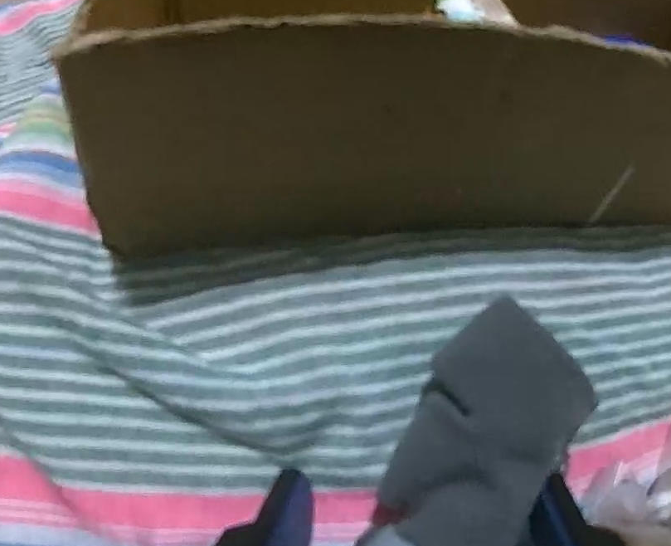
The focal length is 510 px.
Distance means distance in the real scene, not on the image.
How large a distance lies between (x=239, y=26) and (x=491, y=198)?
0.08 m

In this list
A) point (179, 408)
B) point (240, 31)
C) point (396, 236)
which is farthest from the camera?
point (396, 236)

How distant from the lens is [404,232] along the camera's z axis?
138 millimetres

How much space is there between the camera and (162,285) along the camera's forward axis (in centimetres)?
12.7

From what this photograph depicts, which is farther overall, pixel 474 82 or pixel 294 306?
pixel 294 306

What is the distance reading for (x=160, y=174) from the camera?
4.19 inches

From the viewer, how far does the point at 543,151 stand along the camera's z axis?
0.12 m

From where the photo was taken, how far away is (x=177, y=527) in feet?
0.34

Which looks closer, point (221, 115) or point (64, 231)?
point (221, 115)

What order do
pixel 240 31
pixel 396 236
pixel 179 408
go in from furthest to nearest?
1. pixel 396 236
2. pixel 179 408
3. pixel 240 31

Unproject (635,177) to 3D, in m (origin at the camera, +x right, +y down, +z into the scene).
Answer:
(0.087, -0.032, 0.130)

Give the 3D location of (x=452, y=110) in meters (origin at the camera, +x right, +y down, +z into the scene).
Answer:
(0.024, -0.036, 0.105)

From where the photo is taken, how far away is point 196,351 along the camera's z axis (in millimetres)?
118

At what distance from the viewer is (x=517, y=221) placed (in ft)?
0.47

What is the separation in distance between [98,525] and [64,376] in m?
0.04

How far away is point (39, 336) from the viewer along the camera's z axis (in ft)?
0.35

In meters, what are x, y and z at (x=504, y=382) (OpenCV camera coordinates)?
(0.034, 0.022, 0.096)

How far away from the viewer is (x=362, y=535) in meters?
0.11

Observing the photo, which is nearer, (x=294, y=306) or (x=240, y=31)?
(x=240, y=31)

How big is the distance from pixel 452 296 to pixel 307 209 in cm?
4.3

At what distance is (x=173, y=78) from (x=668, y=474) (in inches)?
6.43

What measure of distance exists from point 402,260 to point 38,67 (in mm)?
213

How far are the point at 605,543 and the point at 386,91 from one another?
0.10 meters
